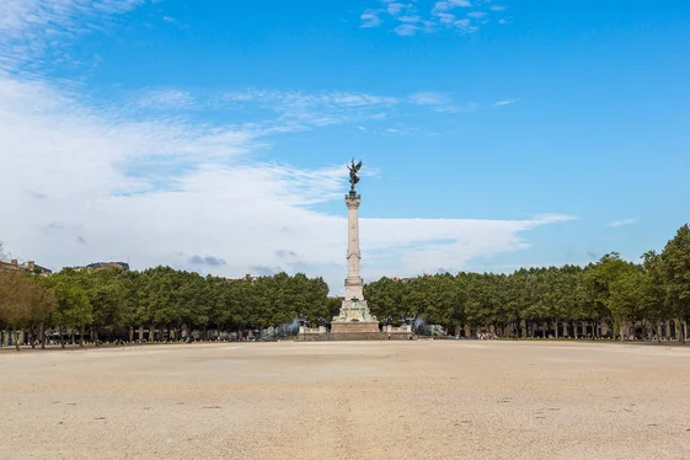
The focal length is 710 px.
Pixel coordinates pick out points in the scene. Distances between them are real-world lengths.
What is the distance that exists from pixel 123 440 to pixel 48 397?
9863mm

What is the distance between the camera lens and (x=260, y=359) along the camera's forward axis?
46784mm

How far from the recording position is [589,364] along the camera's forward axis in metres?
38.1

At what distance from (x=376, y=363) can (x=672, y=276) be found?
51.5m

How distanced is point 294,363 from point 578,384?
19.7 metres

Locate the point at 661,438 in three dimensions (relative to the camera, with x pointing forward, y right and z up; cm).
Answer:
(1374, 612, -404)

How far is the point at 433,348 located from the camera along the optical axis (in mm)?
66637

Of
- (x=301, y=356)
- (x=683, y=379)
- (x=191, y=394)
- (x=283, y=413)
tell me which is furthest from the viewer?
(x=301, y=356)

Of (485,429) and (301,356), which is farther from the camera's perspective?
(301,356)

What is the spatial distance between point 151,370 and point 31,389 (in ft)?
33.9

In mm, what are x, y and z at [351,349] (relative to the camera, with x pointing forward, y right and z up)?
(63559, 551, -10717)

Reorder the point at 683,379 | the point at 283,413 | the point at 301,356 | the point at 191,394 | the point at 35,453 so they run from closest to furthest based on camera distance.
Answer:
the point at 35,453 → the point at 283,413 → the point at 191,394 → the point at 683,379 → the point at 301,356

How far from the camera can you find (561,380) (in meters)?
27.2

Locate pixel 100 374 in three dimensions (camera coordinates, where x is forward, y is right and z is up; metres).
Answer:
(33.41, -11.47, -6.77)

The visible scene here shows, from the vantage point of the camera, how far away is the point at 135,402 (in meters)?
20.7

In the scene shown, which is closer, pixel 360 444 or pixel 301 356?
pixel 360 444

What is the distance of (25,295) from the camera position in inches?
2973

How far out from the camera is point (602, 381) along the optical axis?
1040 inches

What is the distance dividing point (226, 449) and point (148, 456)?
4.66 feet

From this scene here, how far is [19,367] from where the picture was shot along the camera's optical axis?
138 feet

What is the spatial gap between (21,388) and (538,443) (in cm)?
2035

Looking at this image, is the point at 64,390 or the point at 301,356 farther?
the point at 301,356

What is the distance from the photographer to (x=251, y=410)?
18.6 m
